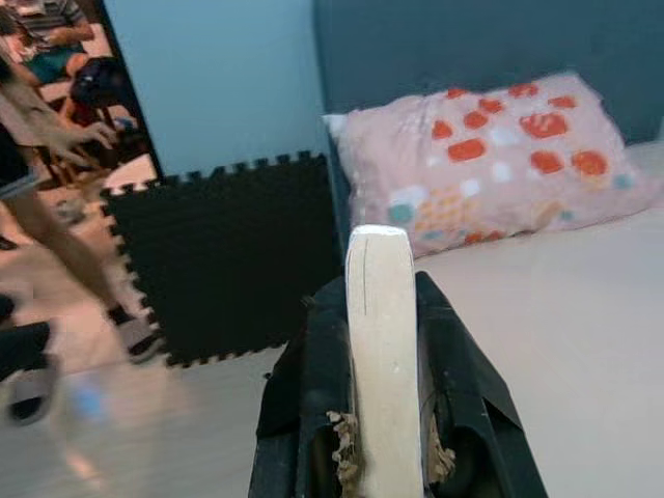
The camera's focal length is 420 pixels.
- depth of the point at x=316, y=28
A: 46 centimetres B: 161 centimetres C: 25 centimetres D: 86 centimetres
- D
- Work out how far the point at x=214, y=186 is from the camera's viewpoint.
A: 159 centimetres B: 99 centimetres C: 255 centimetres D: 61 centimetres
- B
- closer to camera: the point at x=553, y=75 or the point at x=382, y=209?
A: the point at x=553, y=75 B: the point at x=382, y=209
- B
- Now find how far the point at x=382, y=209 is from the point at x=481, y=47.
A: 88 centimetres B: 44 centimetres
- B
- Say whether the point at x=195, y=79 is located less than 200 centimetres from the camera that shot this.
A: No B: Yes
- B
